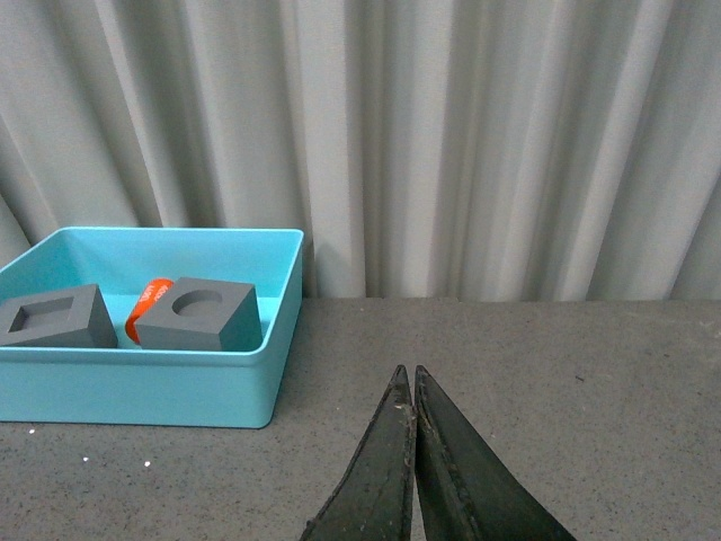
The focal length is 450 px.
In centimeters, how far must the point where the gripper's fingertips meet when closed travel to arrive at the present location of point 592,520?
34.4

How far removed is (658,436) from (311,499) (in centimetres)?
32.2

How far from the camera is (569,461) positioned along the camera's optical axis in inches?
15.36

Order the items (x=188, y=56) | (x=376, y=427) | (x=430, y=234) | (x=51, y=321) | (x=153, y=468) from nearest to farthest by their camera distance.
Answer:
(x=376, y=427)
(x=153, y=468)
(x=51, y=321)
(x=188, y=56)
(x=430, y=234)

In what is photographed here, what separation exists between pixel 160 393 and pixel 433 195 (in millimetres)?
369

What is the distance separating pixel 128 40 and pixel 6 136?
0.653ft

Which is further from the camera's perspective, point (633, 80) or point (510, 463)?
point (633, 80)

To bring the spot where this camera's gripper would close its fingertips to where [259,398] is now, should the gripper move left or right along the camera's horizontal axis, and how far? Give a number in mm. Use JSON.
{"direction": "left", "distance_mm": 98}

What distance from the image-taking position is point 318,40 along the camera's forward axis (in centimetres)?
46.0

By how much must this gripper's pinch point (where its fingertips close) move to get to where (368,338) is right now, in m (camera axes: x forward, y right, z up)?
(0.438, 0.001, -0.053)

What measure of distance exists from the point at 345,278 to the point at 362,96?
0.763 ft

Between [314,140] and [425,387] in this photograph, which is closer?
[425,387]

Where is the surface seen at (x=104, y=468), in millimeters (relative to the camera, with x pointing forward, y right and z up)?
(386, -224, -167)

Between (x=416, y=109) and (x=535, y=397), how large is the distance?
33.8 cm

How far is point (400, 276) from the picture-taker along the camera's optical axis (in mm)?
626

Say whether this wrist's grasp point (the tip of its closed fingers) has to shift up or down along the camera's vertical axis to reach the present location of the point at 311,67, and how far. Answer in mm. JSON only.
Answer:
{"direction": "up", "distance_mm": 245}

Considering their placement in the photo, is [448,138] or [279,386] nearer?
[279,386]

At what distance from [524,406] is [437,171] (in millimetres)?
279

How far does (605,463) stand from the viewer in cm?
38.9

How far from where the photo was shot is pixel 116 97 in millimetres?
523

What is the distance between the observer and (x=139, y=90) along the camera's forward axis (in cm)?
48.7

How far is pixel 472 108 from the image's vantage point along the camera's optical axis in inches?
20.81

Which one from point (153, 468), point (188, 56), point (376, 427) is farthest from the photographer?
point (188, 56)

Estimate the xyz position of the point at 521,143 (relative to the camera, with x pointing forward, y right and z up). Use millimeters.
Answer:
(523, 187, 155)

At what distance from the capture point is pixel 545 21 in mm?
455

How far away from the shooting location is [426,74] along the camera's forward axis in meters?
0.49

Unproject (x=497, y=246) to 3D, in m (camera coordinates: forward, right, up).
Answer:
(0.599, 0.182, 0.040)
